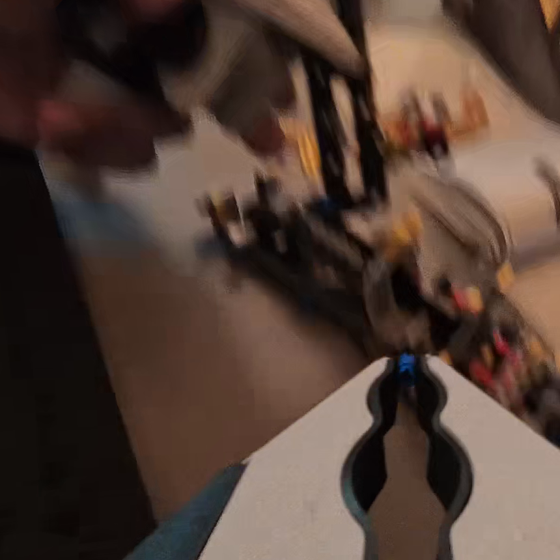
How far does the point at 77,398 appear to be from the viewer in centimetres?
22.9

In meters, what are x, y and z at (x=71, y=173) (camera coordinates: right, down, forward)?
(-0.103, -0.049, 0.340)

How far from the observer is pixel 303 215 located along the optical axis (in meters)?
0.305

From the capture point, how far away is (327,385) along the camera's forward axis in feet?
0.901

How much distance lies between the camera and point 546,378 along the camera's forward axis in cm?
27.8

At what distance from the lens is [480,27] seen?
591 mm

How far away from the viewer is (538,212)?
1.190 feet

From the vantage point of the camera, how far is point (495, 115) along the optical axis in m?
0.505

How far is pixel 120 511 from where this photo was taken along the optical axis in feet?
0.656

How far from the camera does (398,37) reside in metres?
0.554
